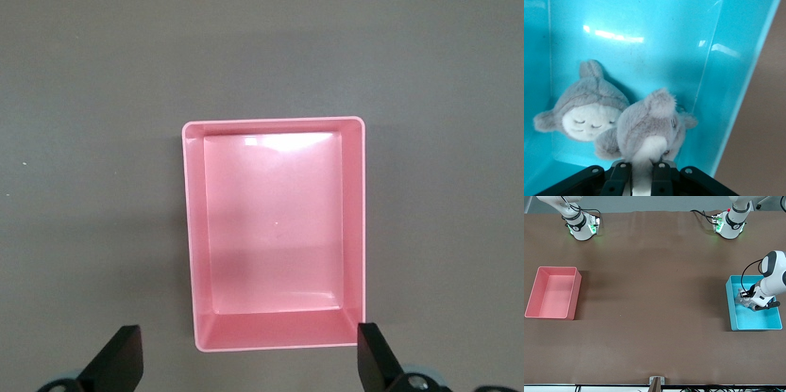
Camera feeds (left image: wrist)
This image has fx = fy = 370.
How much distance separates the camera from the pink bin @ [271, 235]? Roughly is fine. 59 cm.
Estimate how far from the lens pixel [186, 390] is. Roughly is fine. 63 cm.
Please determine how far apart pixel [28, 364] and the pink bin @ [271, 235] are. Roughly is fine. 47 cm.
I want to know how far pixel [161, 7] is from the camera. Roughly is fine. 56 cm.
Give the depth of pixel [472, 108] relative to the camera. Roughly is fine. 56 cm.
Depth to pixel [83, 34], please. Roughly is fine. 56 cm.
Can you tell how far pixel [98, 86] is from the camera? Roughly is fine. 57 cm.
